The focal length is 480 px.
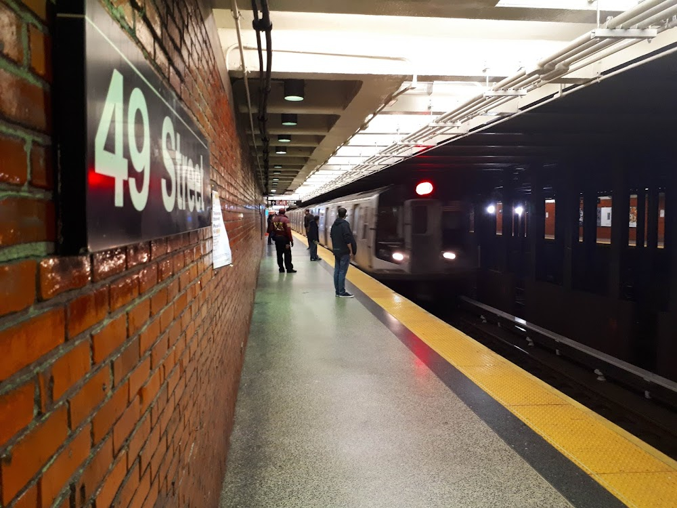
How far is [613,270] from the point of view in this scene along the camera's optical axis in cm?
796

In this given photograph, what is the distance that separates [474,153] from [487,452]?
246 inches

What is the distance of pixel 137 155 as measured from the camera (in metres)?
1.17

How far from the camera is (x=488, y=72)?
5598 mm

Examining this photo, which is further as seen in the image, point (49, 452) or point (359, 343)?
point (359, 343)

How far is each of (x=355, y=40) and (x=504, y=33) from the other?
163 centimetres

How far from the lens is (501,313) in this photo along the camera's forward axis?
33.7 feet

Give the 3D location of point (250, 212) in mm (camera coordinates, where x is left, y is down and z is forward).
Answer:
(1780, -845, 9789)

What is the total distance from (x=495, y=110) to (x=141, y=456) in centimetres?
620

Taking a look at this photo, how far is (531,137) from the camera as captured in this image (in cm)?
727

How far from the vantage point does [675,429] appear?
215 inches

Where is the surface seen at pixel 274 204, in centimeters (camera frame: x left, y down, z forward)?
(503, -386, 3794)

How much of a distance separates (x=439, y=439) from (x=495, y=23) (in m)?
4.29

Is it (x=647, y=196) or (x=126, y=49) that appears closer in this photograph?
(x=126, y=49)

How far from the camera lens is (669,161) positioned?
717cm

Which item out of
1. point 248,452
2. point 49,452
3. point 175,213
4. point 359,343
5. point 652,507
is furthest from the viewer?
point 359,343

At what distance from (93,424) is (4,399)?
0.37 m

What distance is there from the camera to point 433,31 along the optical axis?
17.4 feet

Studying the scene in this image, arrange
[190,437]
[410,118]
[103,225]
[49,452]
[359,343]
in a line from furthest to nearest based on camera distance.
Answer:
1. [410,118]
2. [359,343]
3. [190,437]
4. [103,225]
5. [49,452]

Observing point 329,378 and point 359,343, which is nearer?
point 329,378

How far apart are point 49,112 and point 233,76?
527 cm

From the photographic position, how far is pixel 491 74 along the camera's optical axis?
18.5 ft

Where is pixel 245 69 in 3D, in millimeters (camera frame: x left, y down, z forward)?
(950, -1882, 4918)
